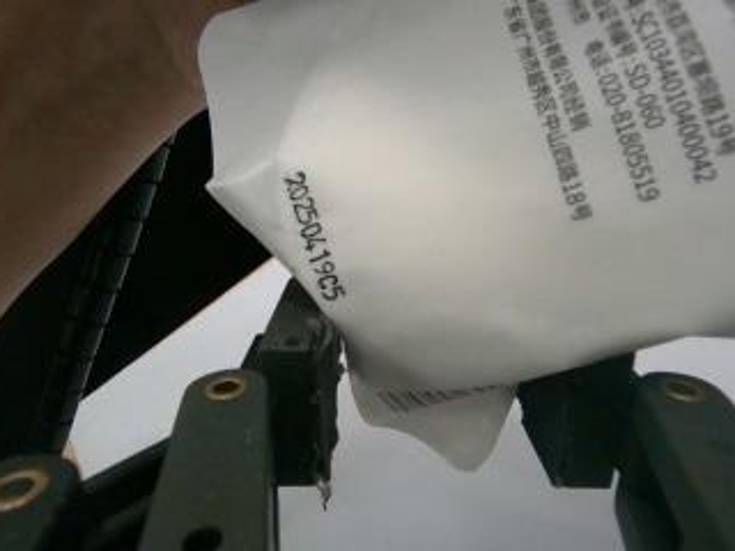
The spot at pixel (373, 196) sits 3.4 in from the camera.
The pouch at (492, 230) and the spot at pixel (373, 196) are 0.8 in apart.
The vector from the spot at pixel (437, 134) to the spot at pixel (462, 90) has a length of 0.3 in.
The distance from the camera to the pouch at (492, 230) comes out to 3.2 in.
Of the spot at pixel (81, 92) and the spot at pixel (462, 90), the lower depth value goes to the spot at pixel (462, 90).
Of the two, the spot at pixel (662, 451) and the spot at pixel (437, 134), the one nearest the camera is the spot at pixel (662, 451).
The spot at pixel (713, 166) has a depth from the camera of 2.8 in.
